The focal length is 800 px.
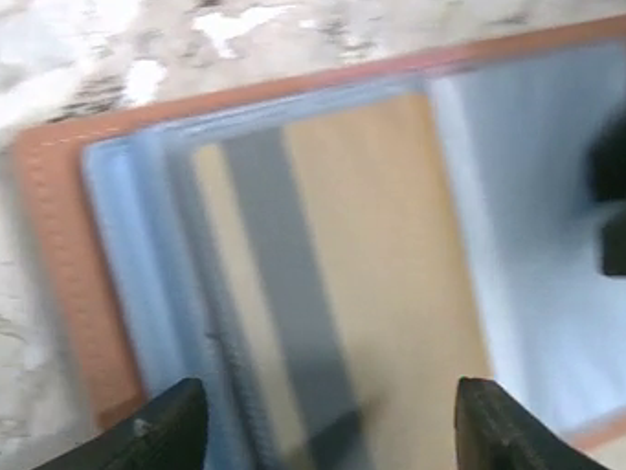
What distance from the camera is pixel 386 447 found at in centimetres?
16.8

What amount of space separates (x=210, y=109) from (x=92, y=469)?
83 millimetres

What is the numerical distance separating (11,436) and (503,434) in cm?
9.5

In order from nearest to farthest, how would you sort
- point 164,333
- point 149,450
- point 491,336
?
point 149,450 < point 164,333 < point 491,336

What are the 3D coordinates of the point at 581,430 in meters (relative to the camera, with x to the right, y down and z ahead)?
(0.067, 0.049, 0.192)

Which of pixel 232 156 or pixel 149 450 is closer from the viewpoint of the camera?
pixel 149 450

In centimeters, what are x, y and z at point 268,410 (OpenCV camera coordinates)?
(-0.9, 3.6, 16.0)

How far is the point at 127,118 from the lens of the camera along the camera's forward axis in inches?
6.22

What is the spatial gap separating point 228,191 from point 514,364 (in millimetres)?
79

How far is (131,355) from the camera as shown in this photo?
6.14 inches

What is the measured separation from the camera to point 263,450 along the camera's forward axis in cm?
16.0

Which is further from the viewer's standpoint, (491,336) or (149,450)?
(491,336)

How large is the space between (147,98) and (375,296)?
60 mm

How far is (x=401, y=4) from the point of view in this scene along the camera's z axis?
18.0cm

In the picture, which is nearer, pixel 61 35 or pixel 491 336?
pixel 61 35

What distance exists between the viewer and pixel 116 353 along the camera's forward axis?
0.511 ft

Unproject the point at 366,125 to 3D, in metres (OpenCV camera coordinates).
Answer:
(0.011, -0.022, 0.167)

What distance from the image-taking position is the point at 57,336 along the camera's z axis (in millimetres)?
154

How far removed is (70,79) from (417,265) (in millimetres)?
78

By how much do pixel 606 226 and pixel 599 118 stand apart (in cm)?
4.4

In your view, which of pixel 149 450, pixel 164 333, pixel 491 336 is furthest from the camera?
pixel 491 336

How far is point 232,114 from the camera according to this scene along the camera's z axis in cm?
16.0

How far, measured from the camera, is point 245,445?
0.16 meters
